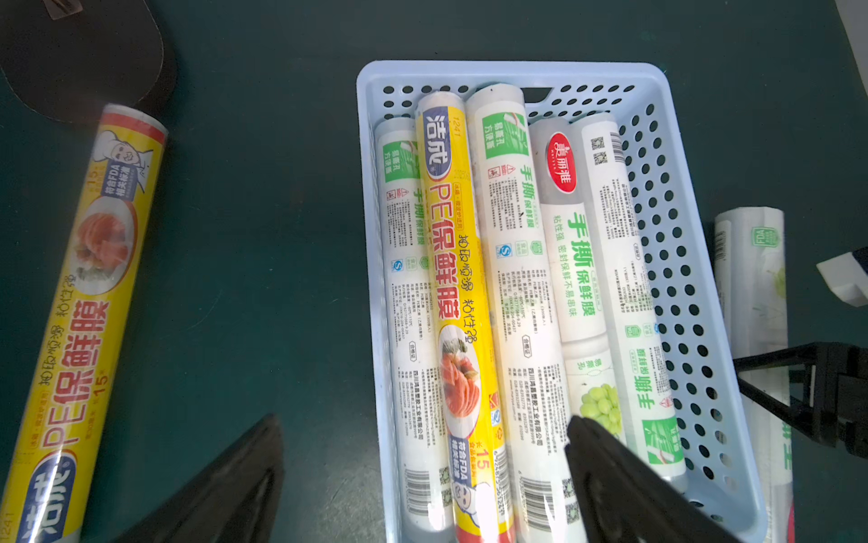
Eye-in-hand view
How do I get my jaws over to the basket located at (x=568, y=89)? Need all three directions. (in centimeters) Right by 11.3 centimeters, up by 9.6 centimeters, forward by 22.1 centimeters.
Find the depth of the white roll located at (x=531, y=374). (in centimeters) 19.5 centimeters.
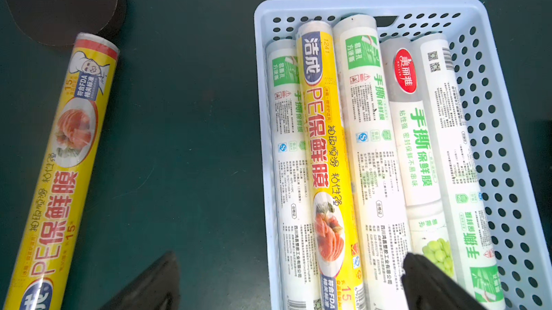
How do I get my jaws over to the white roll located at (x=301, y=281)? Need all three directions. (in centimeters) Right by 0.6 centimeters, down by 12.5 centimeters, forward by 7.5 centimeters.
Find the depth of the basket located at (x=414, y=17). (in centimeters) 25.7 centimeters.
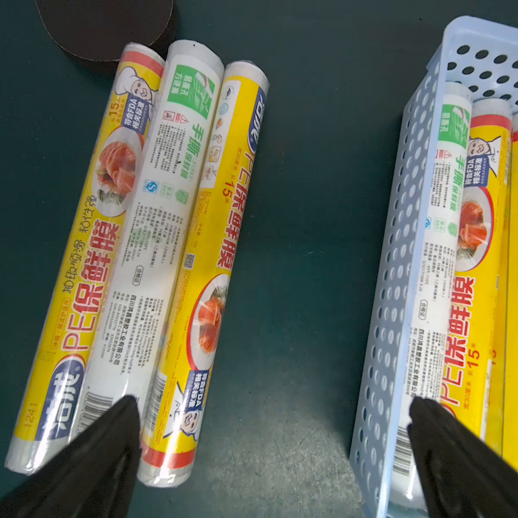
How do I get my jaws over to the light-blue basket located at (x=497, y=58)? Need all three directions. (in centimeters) Right by 16.7 centimeters, up by 11.2 centimeters, forward by 19.7 centimeters.
